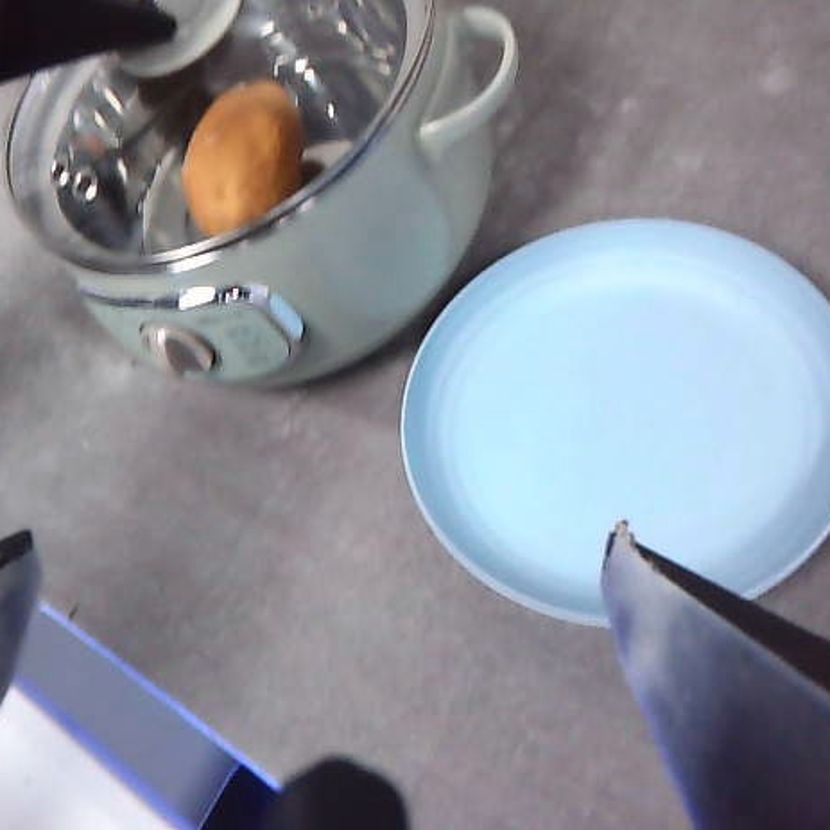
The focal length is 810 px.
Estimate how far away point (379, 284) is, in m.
0.40
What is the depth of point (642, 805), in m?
0.33
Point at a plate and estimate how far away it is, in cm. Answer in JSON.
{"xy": [633, 409], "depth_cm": 38.9}
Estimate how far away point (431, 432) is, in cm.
41.6
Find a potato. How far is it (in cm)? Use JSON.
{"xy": [242, 155], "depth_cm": 42.5}
